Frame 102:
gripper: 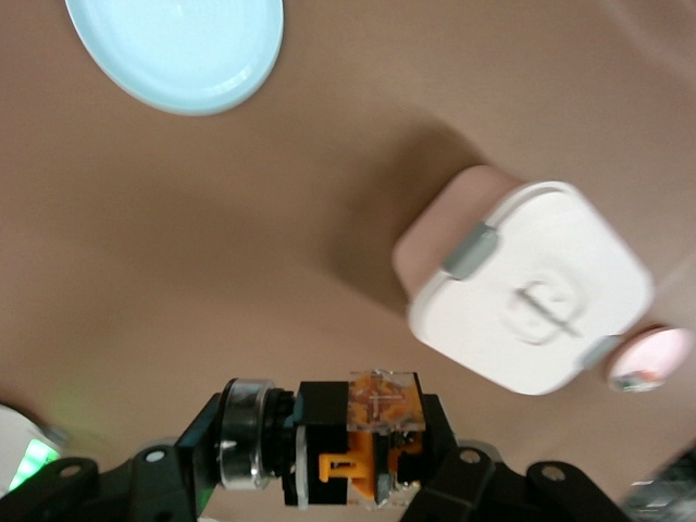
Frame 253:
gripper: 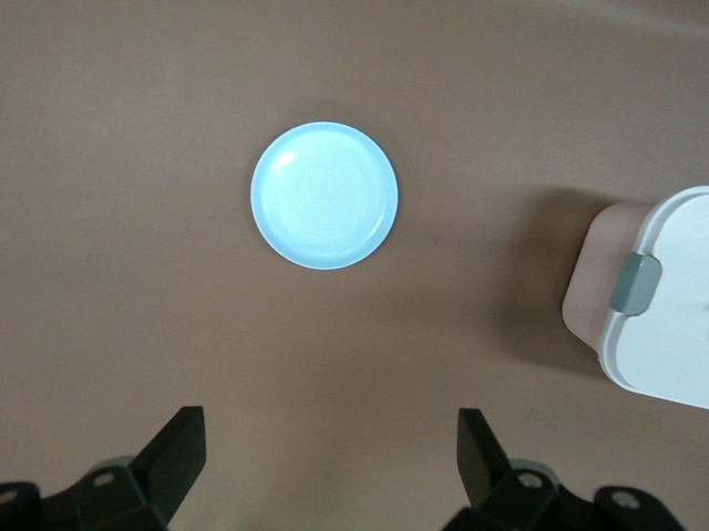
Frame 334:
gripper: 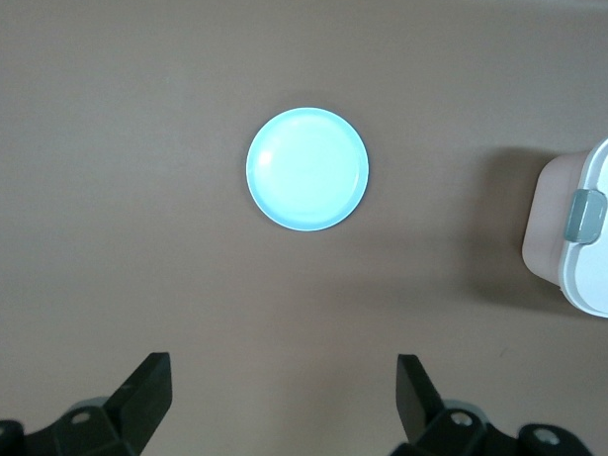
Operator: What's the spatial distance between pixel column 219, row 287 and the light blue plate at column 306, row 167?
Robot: Approximately 23.7 cm.
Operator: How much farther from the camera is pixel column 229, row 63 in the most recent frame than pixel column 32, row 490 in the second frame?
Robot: 48.3 cm.
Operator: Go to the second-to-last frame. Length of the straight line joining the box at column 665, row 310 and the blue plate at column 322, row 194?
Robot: Approximately 41.7 cm.
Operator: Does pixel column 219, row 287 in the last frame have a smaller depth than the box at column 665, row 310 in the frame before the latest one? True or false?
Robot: False.
